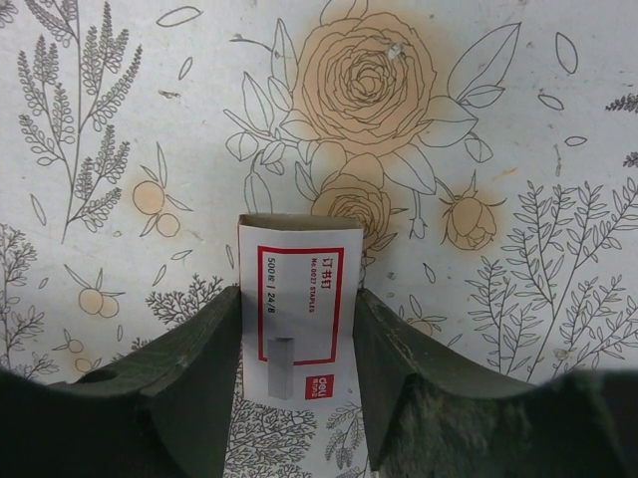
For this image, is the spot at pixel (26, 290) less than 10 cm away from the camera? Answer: No.
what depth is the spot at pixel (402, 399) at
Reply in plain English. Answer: The spot at pixel (402, 399) appears at a camera distance of 7.2 cm.
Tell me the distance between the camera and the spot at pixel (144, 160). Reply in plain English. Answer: The picture puts the spot at pixel (144, 160) at a depth of 13.5 cm.
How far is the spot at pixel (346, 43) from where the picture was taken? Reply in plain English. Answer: The spot at pixel (346, 43) is at a depth of 12.4 cm.
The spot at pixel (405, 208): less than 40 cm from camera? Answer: Yes.
